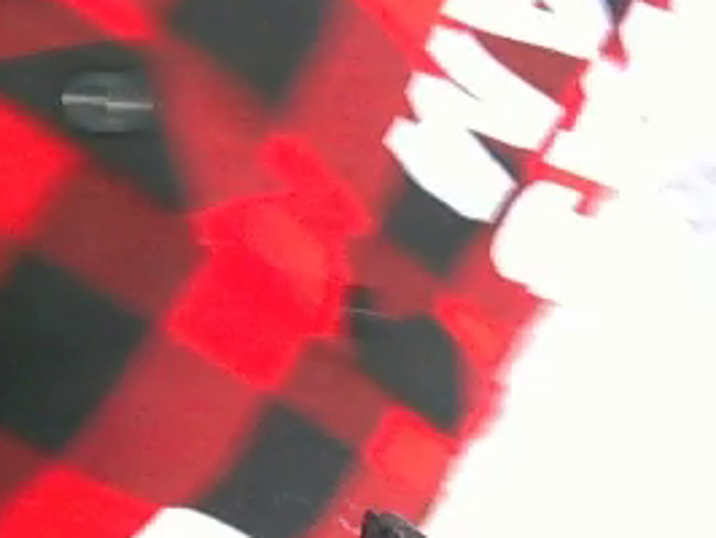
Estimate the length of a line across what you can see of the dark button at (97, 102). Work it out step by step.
Actual size ≈ 1.9 cm
Endpoints: (60, 102), (152, 102)
Size in the image = 152 - 60 = 92 px
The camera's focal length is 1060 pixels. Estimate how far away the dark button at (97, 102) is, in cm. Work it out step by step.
Depth = focal length * actual size / size in the image = 1060 * 1.9 / 92 = 21.9 cm
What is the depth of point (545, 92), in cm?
27.9
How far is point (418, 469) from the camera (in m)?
0.29
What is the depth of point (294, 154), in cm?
23.6
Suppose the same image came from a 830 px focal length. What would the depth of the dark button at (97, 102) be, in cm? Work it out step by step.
Depth = focal length * actual size / size in the image = 830 * 1.9 / 92 = 17.1 cm
